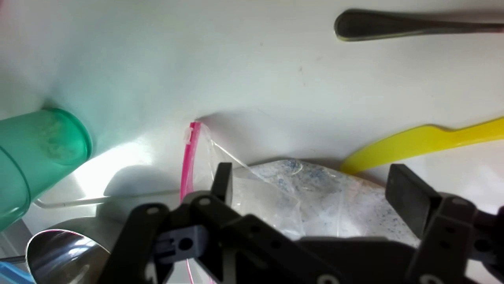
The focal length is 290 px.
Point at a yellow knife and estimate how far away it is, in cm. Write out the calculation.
Location: (417, 148)
Edges: (418, 126), (424, 154)
Apparent size = √((424 - 418)² + (154 - 126)²) = 29 px
Real size ≈ 2.3 cm
Distance = focal length · real size / apparent size = 290 · 2.3 / 29 = 23.0 cm
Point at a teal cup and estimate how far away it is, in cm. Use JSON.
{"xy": [43, 154], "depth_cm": 23.7}
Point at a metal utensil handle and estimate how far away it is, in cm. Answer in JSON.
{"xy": [393, 25], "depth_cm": 19.2}
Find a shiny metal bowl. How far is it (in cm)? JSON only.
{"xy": [67, 256], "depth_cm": 30.6}
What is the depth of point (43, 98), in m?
0.281
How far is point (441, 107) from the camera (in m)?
0.209
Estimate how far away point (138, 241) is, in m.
0.091
